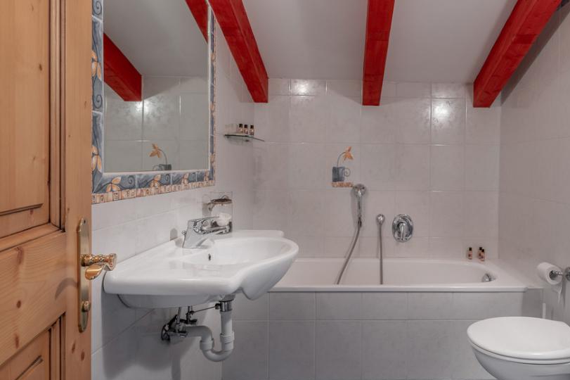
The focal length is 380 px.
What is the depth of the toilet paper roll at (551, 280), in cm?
203.7
